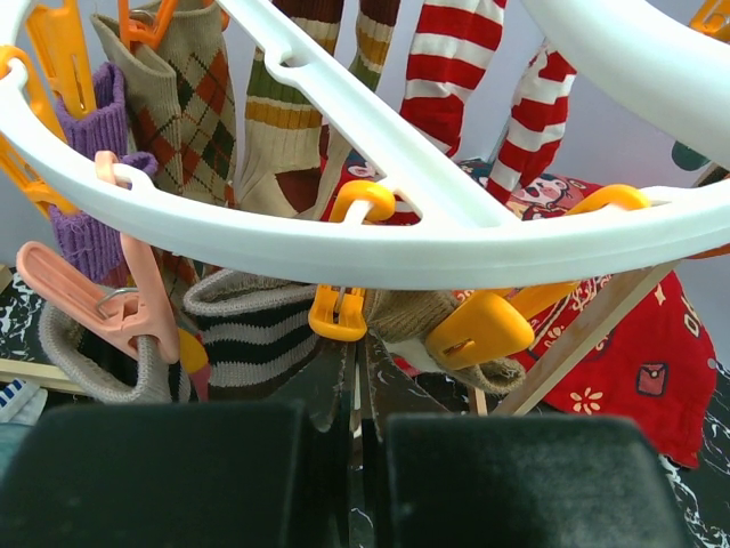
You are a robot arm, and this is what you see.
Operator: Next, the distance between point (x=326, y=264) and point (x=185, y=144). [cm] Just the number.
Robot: 27.2
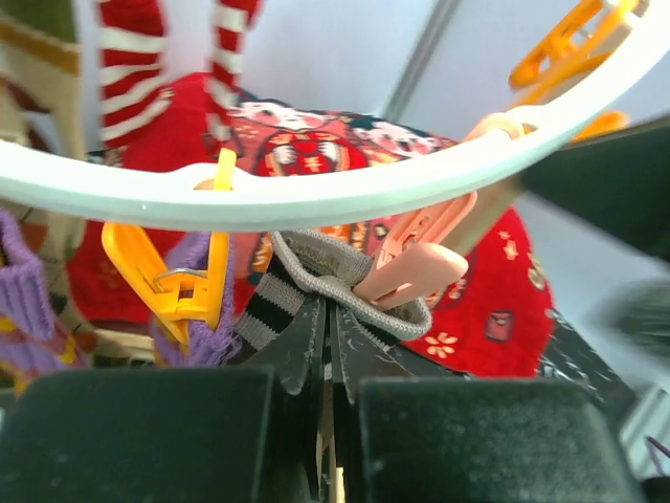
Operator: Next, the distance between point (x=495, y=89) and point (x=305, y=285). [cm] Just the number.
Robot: 75.9
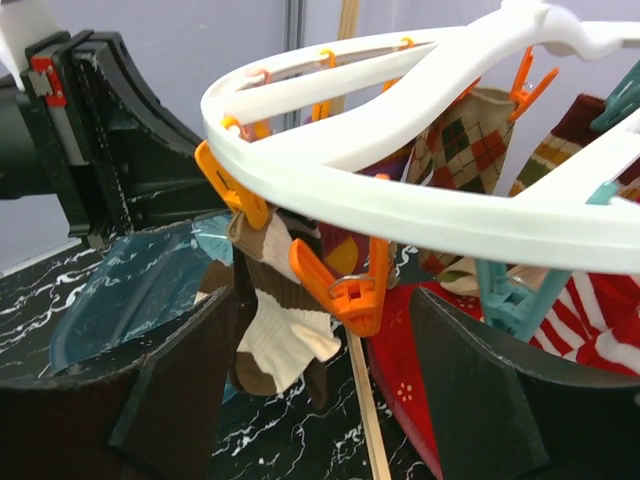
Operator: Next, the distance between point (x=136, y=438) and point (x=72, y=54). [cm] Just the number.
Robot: 17.1
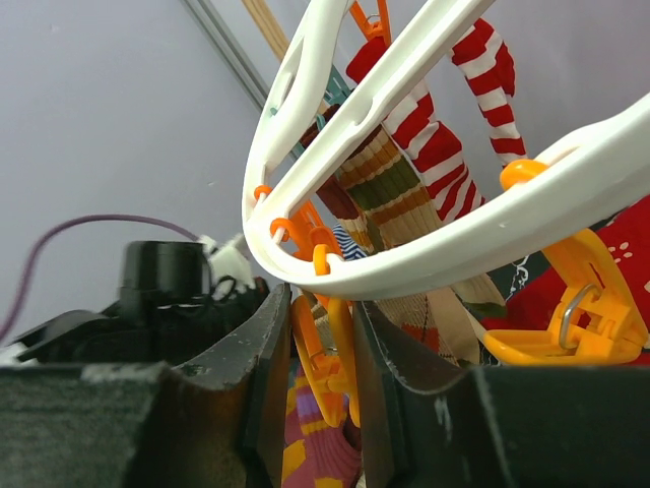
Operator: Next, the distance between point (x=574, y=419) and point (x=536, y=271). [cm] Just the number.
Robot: 58.9
